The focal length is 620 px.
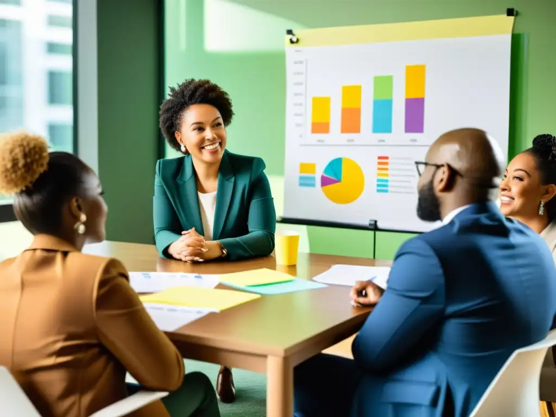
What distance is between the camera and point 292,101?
3.92m

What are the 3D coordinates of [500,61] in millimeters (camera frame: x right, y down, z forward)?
(1188, -785, 3328)

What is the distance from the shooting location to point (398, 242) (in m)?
3.70

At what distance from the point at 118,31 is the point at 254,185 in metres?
2.17

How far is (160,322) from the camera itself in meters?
1.47

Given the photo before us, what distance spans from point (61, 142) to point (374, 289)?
2993mm

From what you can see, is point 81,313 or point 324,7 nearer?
point 81,313

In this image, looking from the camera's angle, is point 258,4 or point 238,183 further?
point 258,4

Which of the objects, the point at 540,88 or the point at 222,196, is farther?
the point at 540,88

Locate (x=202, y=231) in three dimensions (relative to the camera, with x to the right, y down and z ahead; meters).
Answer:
(-0.31, 0.09, 2.59)

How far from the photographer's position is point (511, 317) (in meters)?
1.37

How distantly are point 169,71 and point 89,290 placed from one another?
11.5 ft

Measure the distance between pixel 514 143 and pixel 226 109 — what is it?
159 cm

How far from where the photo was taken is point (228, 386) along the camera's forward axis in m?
2.77

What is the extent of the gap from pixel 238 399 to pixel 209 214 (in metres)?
0.86

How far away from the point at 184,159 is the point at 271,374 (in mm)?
1563

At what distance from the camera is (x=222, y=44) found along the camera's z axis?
4203mm

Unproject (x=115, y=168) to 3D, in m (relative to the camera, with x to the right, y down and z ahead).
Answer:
(-1.10, -0.27, 4.24)

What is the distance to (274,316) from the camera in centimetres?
151

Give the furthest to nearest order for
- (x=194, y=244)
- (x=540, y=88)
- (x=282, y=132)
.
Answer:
(x=282, y=132) > (x=540, y=88) > (x=194, y=244)

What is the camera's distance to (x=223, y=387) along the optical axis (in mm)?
2768

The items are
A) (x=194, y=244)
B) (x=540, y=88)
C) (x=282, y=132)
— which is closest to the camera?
(x=194, y=244)

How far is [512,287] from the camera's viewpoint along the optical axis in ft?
4.48
